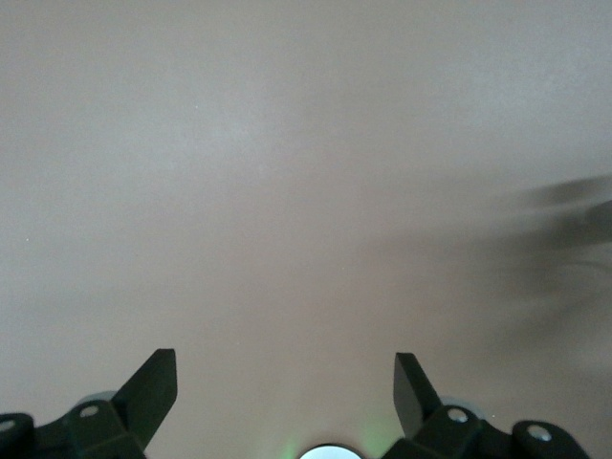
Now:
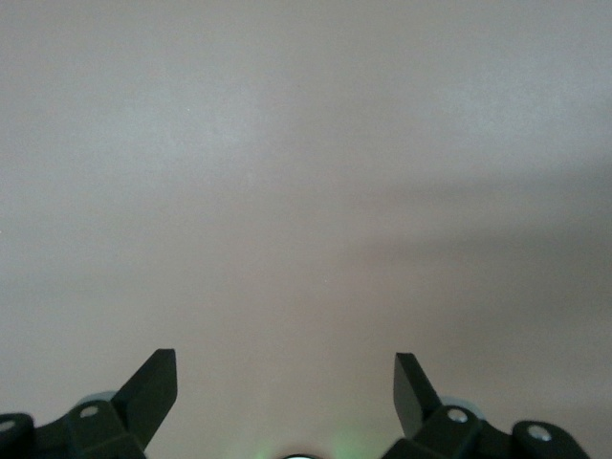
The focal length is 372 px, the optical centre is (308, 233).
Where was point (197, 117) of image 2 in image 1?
[205, 113]
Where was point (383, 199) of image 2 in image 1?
[396, 181]
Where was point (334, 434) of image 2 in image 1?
[362, 424]
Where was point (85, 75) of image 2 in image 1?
[95, 81]
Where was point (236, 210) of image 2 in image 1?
[250, 203]
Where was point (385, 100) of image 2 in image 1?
[392, 81]
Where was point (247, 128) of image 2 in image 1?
[255, 120]
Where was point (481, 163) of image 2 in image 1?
[494, 138]
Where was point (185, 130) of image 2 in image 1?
[194, 127]
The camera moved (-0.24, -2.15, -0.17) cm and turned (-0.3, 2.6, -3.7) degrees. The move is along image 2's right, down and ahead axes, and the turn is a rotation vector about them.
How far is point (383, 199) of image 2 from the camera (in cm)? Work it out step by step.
In image 1: (396, 181)
Lens distortion: small
Corrected for the turn = (396, 181) rotated by (0.3, -2.6, 3.7) degrees = (382, 185)
Disparity in y = 185 - 199 = -14 px
Pixels from centre = 185 - 233 = -48 px
Depth = (focal length * move down - pixels from centre * move ahead) / disparity = (372 * (-2.15) - (-48) * (-0.17)) / (-14) = (-799.8 - 8.16) / (-14) = -807.96 / (-14) = 57.7 cm
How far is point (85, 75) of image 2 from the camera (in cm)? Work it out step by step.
In image 1: (95, 81)
Lens distortion: small
Corrected for the turn = (95, 81) rotated by (0.3, -2.6, 3.7) degrees = (82, 60)
Disparity in y = 60 - 75 = -15 px
Pixels from centre = 60 - 233 = -173 px
Depth = (focal length * move down - pixels from centre * move ahead) / disparity = (372 * (-2.15) - (-173) * (-0.17)) / (-15) = (-799.8 - 29.41) / (-15) = -829.21 / (-15) = 55.3 cm
